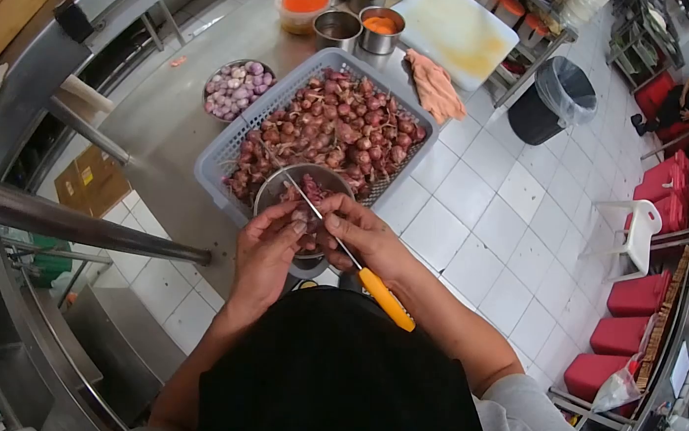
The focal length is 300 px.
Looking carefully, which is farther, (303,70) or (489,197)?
(489,197)

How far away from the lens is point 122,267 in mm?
1267

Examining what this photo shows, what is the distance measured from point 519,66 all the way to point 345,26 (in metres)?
1.29

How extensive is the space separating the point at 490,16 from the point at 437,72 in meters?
0.39

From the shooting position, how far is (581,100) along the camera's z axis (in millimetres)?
1246

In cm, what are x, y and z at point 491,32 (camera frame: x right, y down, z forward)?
(46.9, -57.0, 74.1)

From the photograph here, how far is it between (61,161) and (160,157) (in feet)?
4.94

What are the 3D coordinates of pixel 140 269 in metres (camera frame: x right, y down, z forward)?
(-1.044, 0.277, 1.280)

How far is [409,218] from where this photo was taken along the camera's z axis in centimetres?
150.1

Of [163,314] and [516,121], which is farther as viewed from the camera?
[516,121]

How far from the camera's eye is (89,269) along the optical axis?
117.0 centimetres

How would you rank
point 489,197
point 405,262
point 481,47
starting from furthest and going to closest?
point 489,197
point 481,47
point 405,262

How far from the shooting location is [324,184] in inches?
22.41

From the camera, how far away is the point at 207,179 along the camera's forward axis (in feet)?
1.67

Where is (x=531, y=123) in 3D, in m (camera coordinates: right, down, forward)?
(1.164, -0.562, 1.549)

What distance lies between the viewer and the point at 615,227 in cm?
148.6

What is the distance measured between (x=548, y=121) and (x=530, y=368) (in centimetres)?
145.9

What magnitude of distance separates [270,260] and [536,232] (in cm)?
166.6

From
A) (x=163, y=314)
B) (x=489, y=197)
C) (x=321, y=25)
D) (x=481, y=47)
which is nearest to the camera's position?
(x=321, y=25)

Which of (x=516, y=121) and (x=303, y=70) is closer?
(x=303, y=70)

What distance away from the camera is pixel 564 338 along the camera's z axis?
4.335ft

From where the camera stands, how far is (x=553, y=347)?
4.337 ft

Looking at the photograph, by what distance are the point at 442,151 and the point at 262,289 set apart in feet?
4.77
